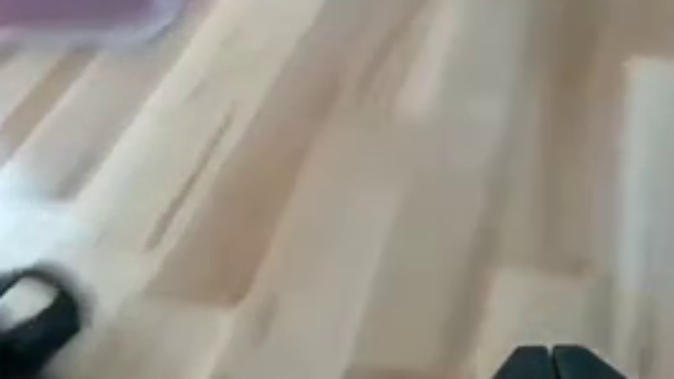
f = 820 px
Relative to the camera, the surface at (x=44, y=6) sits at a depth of 0.44 m.
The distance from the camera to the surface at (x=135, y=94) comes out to 0.41 m.
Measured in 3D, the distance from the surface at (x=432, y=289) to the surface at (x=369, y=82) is 0.13 m.
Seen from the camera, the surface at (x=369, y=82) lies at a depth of 0.39 m.
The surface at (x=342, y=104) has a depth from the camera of 0.38 m.
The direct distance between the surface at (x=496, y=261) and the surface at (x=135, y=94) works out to 0.20 m.
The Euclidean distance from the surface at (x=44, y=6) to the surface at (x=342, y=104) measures 0.16 m.
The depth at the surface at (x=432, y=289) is 0.29 m.
